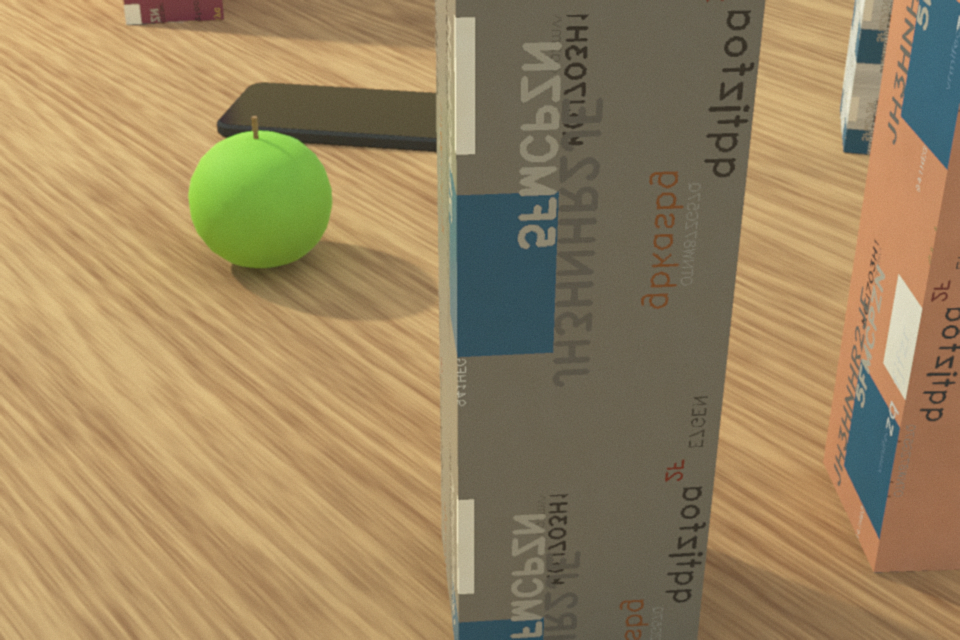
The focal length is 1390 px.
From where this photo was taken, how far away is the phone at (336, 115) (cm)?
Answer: 78.2 cm
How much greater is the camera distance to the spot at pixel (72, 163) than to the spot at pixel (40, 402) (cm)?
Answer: 20.5 cm
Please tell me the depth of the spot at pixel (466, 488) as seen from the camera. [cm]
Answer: 37.3 cm
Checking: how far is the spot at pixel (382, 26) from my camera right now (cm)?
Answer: 95.1 cm
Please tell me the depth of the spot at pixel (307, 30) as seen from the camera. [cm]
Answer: 94.3 cm
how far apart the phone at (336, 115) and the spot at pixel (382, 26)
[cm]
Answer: 19.1 cm
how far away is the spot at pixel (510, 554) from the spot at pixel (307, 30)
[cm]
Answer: 62.8 cm
